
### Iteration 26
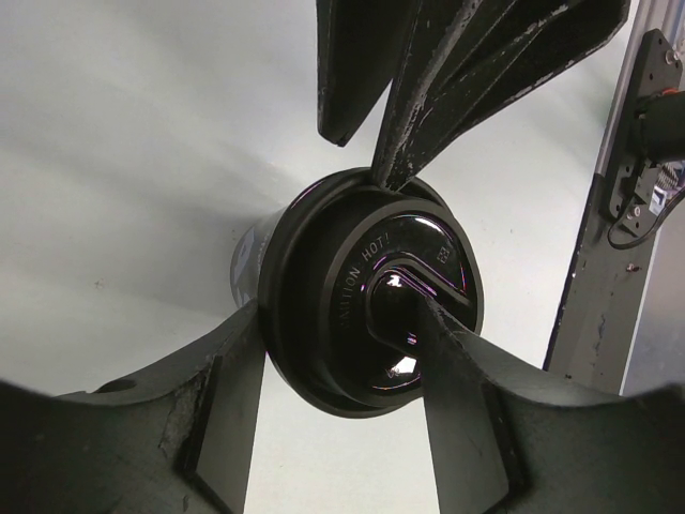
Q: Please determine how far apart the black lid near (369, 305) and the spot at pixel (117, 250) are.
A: Approximately 12.9 cm.
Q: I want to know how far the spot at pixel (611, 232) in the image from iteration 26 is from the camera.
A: Approximately 38.9 cm.

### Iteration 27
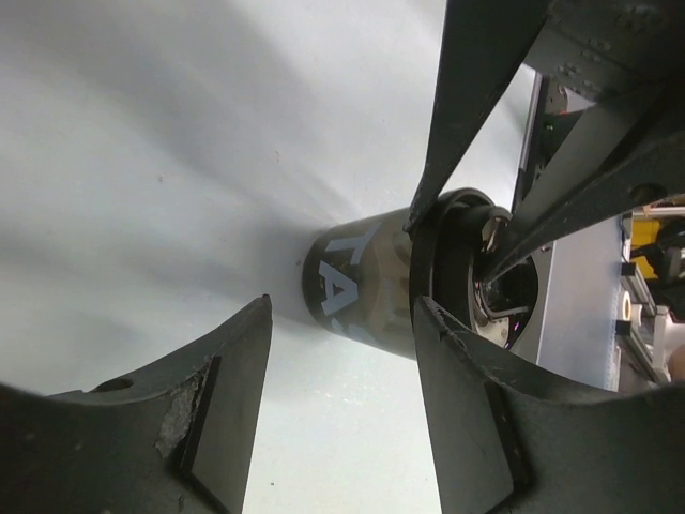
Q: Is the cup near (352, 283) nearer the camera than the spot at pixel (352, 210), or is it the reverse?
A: The cup near (352, 283).
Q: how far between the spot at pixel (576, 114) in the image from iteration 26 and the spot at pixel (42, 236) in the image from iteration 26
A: Approximately 39.8 cm.
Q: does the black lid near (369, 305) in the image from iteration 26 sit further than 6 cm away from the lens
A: Yes.

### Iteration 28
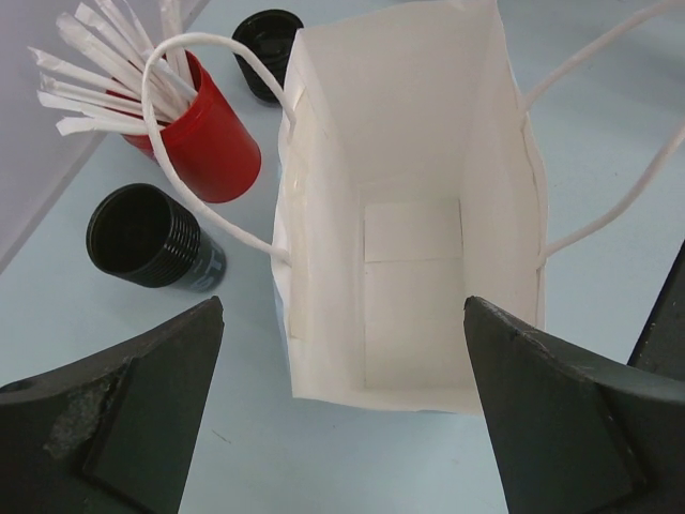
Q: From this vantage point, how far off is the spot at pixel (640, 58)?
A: Approximately 48.8 cm.
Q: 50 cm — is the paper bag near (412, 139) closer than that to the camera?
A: Yes.
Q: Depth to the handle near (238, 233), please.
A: Approximately 17.7 cm.
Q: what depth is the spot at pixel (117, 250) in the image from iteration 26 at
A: Approximately 19.2 cm.
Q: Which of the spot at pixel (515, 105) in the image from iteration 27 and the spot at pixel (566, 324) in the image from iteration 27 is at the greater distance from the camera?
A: The spot at pixel (566, 324) in the image from iteration 27.
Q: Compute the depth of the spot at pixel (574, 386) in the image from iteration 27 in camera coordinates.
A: Approximately 7.4 cm.
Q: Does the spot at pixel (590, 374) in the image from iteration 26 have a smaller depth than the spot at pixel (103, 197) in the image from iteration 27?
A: No.
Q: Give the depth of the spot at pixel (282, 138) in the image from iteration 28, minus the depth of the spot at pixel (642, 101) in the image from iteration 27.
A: 11.7 cm.
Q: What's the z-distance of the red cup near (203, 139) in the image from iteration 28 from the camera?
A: Approximately 41.8 cm.
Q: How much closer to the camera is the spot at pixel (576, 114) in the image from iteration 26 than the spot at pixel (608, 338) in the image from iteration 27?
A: 41.1 cm.
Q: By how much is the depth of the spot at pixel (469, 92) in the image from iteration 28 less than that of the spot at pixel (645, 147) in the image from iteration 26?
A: 9.8 cm.
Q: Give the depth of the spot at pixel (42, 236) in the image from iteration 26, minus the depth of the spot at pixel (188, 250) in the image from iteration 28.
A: -21.9 cm.
